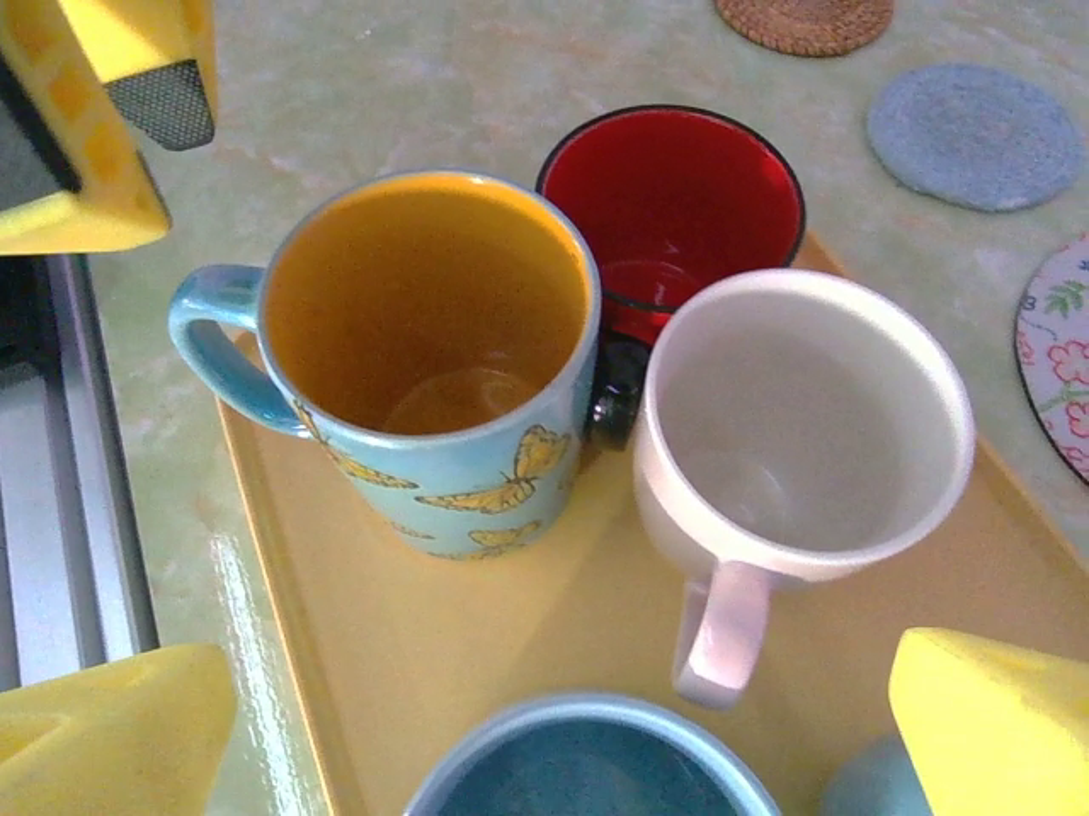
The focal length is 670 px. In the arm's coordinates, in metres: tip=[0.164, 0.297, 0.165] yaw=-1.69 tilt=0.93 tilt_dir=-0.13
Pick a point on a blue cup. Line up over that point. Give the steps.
Blue cup: at (565, 755)
Spot straight below the gripper: (561, 706)
Error right in the image ≈ 0.000 m
Error up in the image ≈ -0.009 m
Image right, in the arm's axes = (cos(yaw), sin(yaw)) = (cos(-1.69), sin(-1.69)) = (-0.119, -0.993)
Image up, in the arm's axes = (-sin(yaw), cos(yaw)) = (0.993, -0.119)
Move = error right * image right + error up * image up = 0.000 * (-0.119, -0.993) + (-0.009) * (0.993, -0.119) = (-0.009, 0.001) m
Goal = tip + move = (0.164, 0.297) + (-0.009, 0.001) = (0.155, 0.298) m
Length of the move = sqrt((-0.009)^2 + 0.001^2) = 0.009 m
Lined up already (within 0.02 m)? 0.009 < 0.02, so yes
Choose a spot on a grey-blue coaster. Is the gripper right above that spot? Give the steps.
Grey-blue coaster: at (970, 135)
Spot straight below the gripper: (561, 706)
Error right in the image ≈ 0.223 m
Error up in the image ≈ 0.274 m
Image right, in the arm's axes = (cos(yaw), sin(yaw)) = (cos(-1.69), sin(-1.69)) = (-0.119, -0.993)
Image up, in the arm's axes = (-sin(yaw), cos(yaw)) = (0.993, -0.119)
Move = error right * image right + error up * image up = 0.223 * (-0.119, -0.993) + 0.274 * (0.993, -0.119) = (0.246, -0.254) m
Goal = tip + move = (0.164, 0.297) + (0.246, -0.254) = (0.410, 0.043) m
Length of the move = sqrt(0.246^2 + (-0.254)^2) = 0.354 m
Lined up (within 0.02 m)? 0.354 >= 0.02, so no
